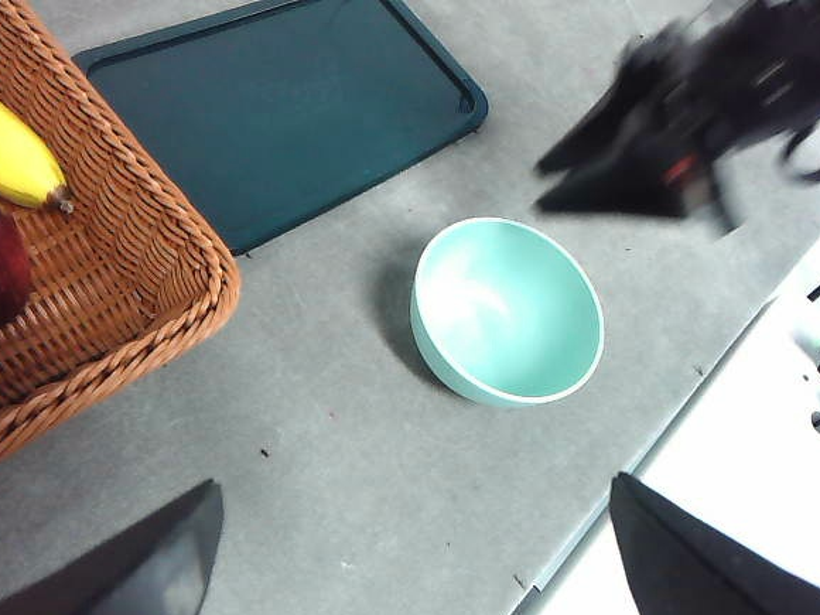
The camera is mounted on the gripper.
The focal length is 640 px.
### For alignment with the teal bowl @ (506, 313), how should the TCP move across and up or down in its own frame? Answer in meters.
right 0.059 m, then down 0.066 m

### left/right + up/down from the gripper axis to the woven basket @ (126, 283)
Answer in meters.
left 0.158 m, then down 0.021 m

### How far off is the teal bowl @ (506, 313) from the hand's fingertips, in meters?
0.327 m

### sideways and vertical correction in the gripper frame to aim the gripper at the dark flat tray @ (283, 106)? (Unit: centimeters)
left 9.4 cm, then up 6.6 cm

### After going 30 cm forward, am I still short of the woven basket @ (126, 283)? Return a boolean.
false

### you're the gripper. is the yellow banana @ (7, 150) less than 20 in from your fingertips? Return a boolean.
true

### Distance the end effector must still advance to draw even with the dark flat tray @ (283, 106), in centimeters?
36.4 cm

